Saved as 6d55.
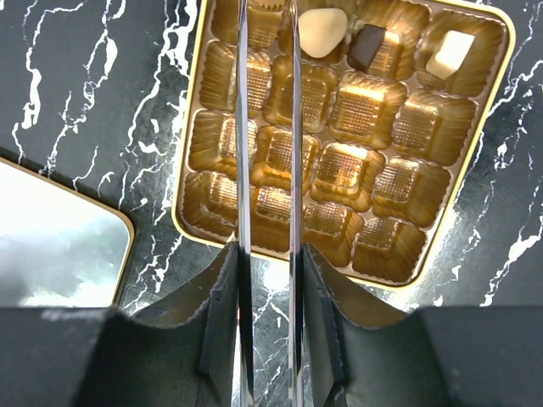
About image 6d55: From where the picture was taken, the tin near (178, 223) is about 23.6 cm away.
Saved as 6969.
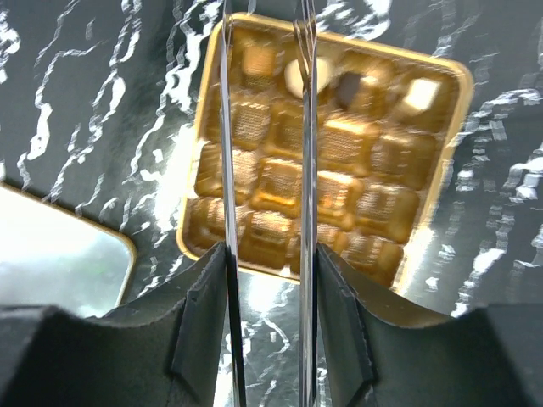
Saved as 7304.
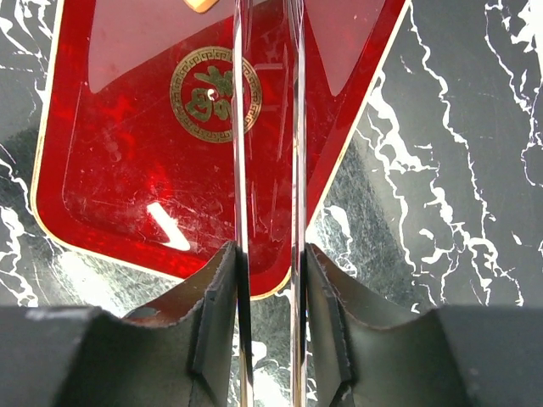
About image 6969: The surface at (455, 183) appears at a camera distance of 29.6 cm.
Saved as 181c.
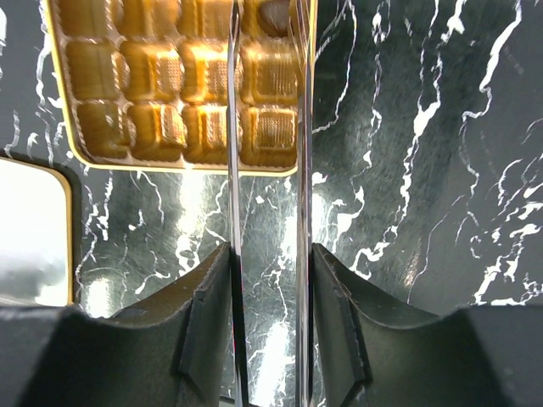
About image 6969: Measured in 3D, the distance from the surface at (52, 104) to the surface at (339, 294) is 32.1 cm.
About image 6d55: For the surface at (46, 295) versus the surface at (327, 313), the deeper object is the surface at (46, 295).
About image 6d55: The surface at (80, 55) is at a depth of 26.7 cm.
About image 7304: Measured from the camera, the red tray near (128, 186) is 21.7 cm away.
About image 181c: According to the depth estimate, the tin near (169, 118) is 27.5 cm from the camera.
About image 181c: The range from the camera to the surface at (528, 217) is 28.3 cm.
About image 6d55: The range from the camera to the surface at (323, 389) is 8.1 cm.
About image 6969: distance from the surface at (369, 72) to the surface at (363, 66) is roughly 0.7 cm
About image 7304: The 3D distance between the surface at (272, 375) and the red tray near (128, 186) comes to 19.2 cm.
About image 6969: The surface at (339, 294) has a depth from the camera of 9.2 cm.
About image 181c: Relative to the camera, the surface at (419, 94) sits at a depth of 26.2 cm.
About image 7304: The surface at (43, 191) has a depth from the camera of 20.9 cm.
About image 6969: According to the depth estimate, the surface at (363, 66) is 24.6 cm from the camera.
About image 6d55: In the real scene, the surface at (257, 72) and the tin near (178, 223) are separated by 11.7 cm, point to point.
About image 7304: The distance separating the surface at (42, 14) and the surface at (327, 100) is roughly 16.9 cm.
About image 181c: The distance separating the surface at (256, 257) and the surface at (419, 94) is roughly 20.4 cm.
